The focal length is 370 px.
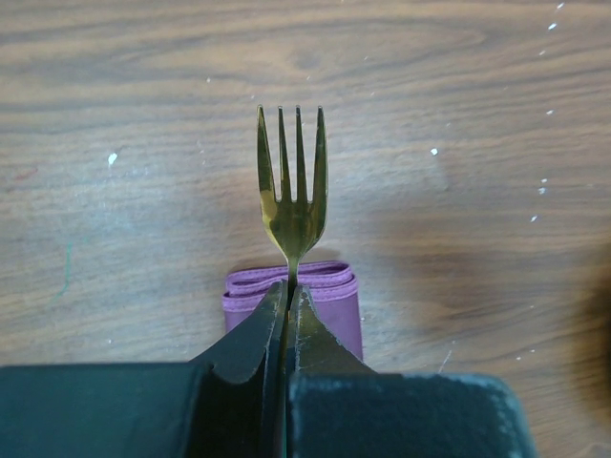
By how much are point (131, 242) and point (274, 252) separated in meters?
0.082

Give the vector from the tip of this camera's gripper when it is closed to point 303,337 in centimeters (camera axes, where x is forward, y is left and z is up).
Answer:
(-5.7, -0.6, -0.1)

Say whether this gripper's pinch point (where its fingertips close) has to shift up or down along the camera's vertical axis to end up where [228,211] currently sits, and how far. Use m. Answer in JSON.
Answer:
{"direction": "up", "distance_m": 0.037}

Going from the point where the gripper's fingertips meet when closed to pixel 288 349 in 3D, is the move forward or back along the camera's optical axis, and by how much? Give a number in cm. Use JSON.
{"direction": "back", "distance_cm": 6.3}

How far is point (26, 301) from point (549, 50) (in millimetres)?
355

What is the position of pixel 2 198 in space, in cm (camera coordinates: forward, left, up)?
(19.8, 16.7, 1.8)

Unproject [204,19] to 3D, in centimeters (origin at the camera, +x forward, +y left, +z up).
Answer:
(20.7, 6.0, 11.9)

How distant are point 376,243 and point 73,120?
0.614ft

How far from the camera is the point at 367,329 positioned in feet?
0.783

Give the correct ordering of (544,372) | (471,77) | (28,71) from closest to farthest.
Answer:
(28,71) → (471,77) → (544,372)

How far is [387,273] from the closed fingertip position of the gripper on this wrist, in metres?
0.105

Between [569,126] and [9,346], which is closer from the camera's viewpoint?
[9,346]

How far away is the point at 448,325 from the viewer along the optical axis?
0.248m

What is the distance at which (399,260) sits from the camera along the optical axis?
0.238m

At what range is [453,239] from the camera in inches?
9.57

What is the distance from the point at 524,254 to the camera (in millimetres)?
252

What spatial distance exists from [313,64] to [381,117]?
0.169 feet

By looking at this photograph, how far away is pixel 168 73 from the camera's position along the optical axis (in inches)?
8.13

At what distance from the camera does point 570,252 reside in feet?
0.848

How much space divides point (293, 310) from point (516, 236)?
7.89 inches

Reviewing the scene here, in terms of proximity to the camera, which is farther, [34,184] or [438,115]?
[438,115]

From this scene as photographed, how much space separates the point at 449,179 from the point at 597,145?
0.372ft

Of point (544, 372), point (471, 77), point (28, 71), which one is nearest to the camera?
point (28, 71)

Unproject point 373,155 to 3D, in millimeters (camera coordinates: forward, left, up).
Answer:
(229, -38, 48)

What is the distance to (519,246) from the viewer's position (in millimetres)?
251

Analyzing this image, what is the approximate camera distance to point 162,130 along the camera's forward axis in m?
0.208

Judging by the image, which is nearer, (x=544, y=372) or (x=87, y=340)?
(x=87, y=340)
